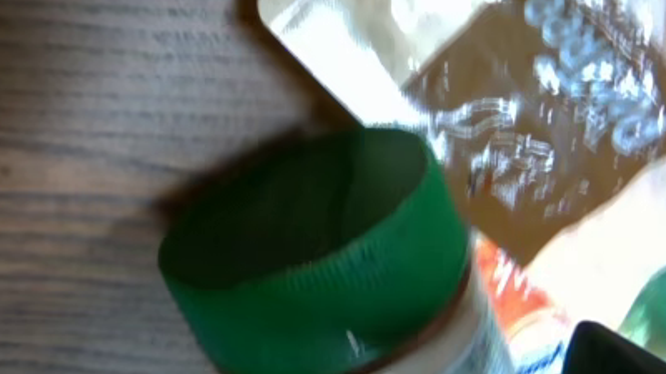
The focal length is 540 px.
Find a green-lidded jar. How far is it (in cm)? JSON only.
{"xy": [315, 266], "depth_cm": 9.2}
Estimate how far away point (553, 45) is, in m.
0.140
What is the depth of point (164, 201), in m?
0.147
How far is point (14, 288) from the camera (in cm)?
13.7
